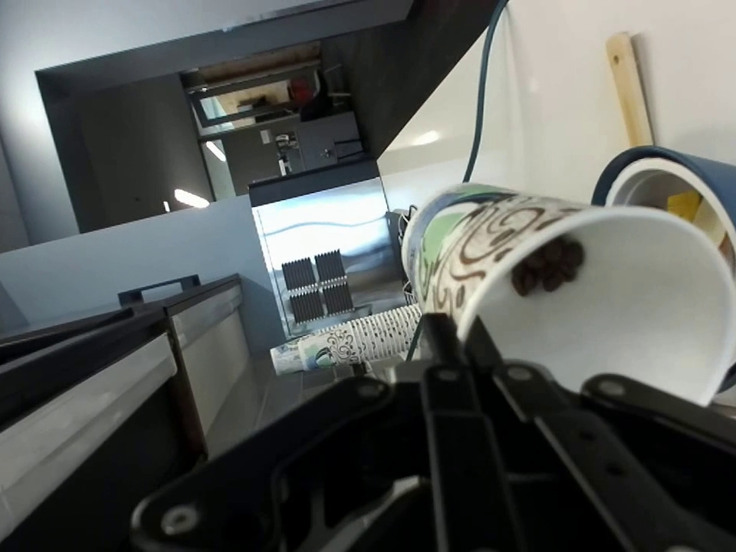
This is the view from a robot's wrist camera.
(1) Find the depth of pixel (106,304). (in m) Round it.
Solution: Maybe 2.29 m.
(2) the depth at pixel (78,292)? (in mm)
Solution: Somewhere near 2293 mm.
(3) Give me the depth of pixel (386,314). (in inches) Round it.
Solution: Approximately 47 in.
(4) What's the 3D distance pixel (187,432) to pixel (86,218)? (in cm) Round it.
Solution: ~323 cm
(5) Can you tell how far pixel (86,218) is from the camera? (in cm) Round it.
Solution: Estimated at 384 cm.
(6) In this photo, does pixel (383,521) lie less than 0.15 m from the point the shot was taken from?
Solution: Yep.
